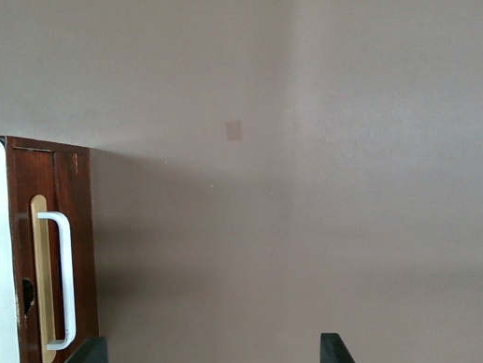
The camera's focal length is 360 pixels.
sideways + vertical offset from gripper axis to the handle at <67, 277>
Left by 19 cm, then down by 8 cm
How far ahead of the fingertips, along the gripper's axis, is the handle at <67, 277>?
About 26 cm
